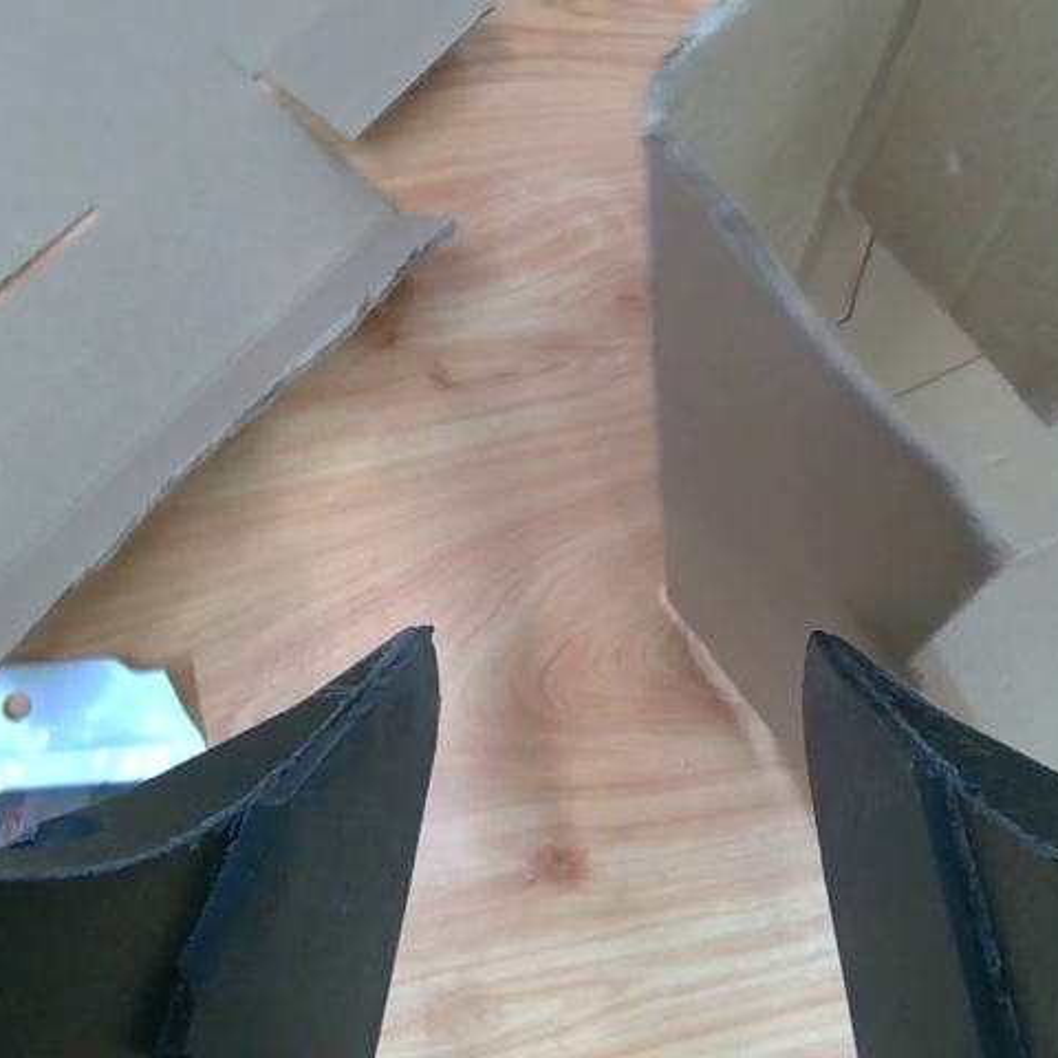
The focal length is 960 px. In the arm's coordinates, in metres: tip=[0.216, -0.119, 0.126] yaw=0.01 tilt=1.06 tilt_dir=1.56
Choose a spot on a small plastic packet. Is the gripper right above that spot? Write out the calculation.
Small plastic packet: pixel (7, 739)
Where the gripper would land: (604, 672)
Gap right in the image ≈ -0.159 m
Gap up in the image ≈ -0.020 m
Image right, in the arm's axes = (cos(yaw), sin(yaw)) = (cos(0.01), sin(0.01)) = (1.000, 0.010)
Image up, in the arm's axes = (-sin(yaw), cos(yaw)) = (-0.010, 1.000)
Move = gap right × image right + gap up × image up = -0.159 × (1.000, 0.010) + (-0.020) × (-0.010, 1.000) = (-0.159, -0.022) m
New position = tip + move = (0.216, -0.119) + (-0.159, -0.022) = (0.057, -0.141) m
Distance to move = √((-0.159)² + (-0.022)²) = 0.161 m
Lined up (within 0.02 m)? 0.161 ≥ 0.02, so no
